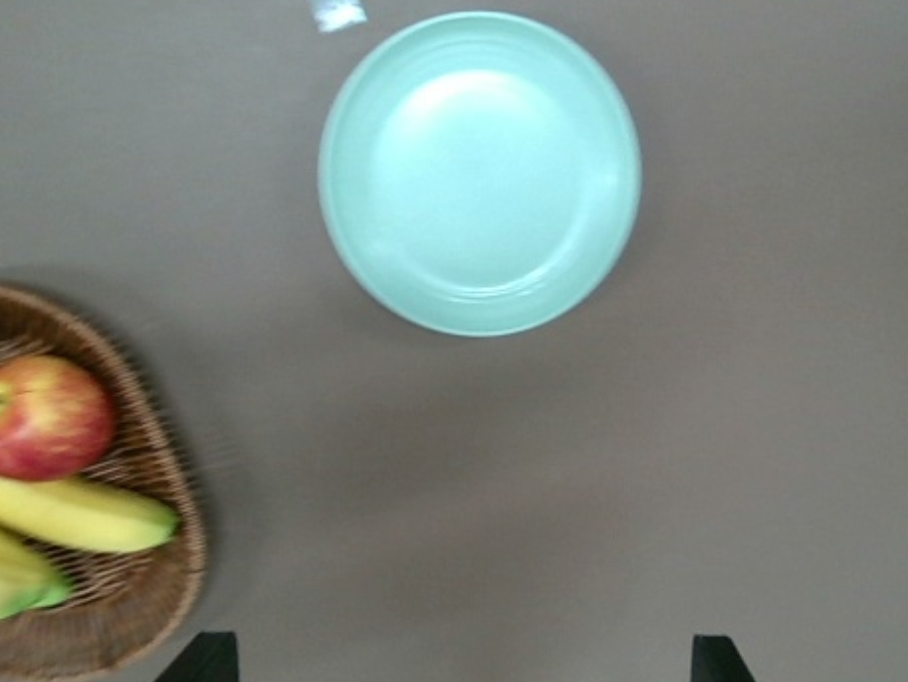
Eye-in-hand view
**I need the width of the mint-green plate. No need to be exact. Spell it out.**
eight inches

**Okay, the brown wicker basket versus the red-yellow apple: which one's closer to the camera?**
the red-yellow apple

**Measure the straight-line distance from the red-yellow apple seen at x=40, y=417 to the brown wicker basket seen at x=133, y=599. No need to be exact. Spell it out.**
seven inches

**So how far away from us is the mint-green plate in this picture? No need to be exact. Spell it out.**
nineteen inches

